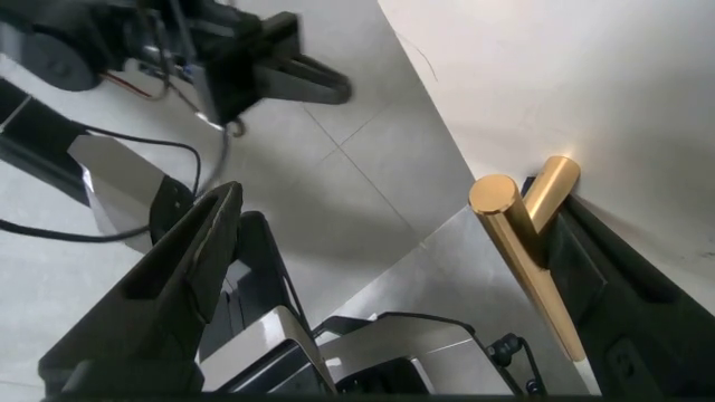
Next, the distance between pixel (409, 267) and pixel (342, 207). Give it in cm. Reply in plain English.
In the real scene, pixel (409, 267) and pixel (342, 207) are separated by 28.2 centimeters, point to point.
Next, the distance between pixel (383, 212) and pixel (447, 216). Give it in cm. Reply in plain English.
In the real scene, pixel (383, 212) and pixel (447, 216) are separated by 17.7 centimeters, point to point.
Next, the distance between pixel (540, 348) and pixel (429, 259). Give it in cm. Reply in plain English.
In the real scene, pixel (540, 348) and pixel (429, 259) are separated by 31.1 centimeters, point to point.
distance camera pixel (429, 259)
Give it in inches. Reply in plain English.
Pixel (429, 259) has a depth from the camera of 35.9 inches.
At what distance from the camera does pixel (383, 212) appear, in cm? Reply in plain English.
The estimated depth of pixel (383, 212) from the camera is 82.3 centimeters.
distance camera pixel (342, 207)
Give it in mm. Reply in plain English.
The estimated depth of pixel (342, 207) from the camera is 779 millimeters.
